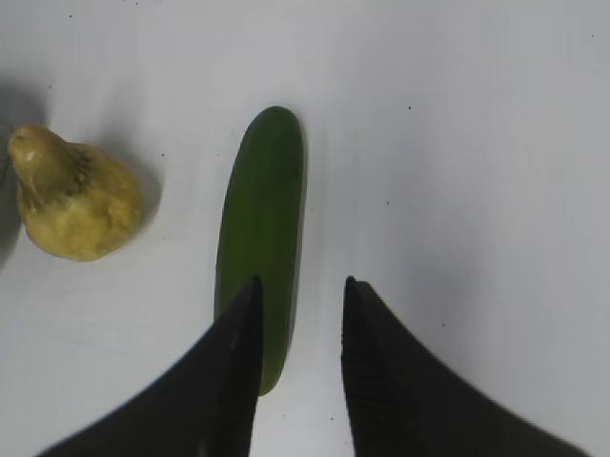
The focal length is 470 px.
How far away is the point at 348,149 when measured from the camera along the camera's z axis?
1.063 feet

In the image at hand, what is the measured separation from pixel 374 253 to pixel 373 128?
88 mm

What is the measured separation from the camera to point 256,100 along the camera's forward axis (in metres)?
0.333

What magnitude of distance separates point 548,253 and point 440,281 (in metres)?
0.071

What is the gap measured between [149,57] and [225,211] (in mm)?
140

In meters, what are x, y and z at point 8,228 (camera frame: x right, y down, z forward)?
(-0.200, 0.011, 0.316)

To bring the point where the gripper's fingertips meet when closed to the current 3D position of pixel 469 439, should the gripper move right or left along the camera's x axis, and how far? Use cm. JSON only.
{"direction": "right", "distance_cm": 2.2}

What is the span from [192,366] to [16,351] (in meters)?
0.279

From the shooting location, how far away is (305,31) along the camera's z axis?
34.4 cm

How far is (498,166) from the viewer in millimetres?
317

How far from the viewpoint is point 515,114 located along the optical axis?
0.325 metres

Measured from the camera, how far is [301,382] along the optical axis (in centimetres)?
29.0

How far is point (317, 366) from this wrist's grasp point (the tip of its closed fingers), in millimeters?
186

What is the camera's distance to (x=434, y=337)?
0.965 feet

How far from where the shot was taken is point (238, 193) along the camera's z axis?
11.15 inches

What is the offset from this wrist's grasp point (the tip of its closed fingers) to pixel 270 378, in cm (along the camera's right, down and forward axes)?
(-2.0, 6.9, 14.2)

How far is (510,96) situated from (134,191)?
10.18 inches

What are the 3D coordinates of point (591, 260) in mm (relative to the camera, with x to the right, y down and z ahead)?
(181, 31, 300)

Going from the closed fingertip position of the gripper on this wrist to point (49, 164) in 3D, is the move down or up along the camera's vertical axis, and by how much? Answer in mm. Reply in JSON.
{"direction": "up", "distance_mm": 50}

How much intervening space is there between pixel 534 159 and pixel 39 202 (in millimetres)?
305

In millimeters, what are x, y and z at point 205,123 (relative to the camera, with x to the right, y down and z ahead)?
(-72, -62, 330)

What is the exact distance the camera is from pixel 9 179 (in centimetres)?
32.0
